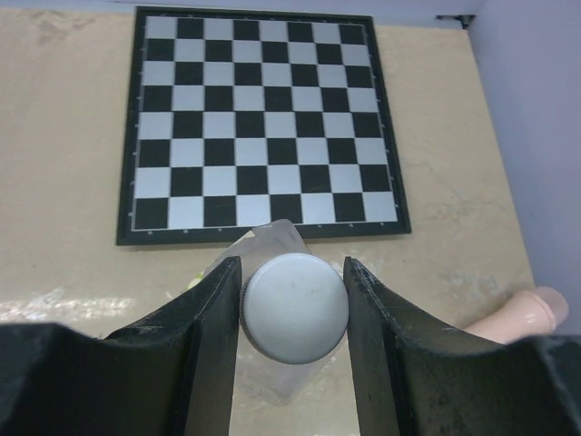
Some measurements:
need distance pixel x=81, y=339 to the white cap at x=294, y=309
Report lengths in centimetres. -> About 8.8 centimetres, straight-line.
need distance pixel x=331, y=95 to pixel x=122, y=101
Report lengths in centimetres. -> About 25.6 centimetres, straight-line.
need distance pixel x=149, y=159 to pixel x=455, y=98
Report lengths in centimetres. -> About 40.9 centimetres, straight-line.
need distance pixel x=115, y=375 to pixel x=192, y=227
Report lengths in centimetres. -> About 33.3 centimetres, straight-line.
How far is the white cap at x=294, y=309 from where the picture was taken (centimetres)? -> Maybe 12.4 centimetres.
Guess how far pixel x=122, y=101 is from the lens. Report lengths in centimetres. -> It's 43.0 centimetres away.
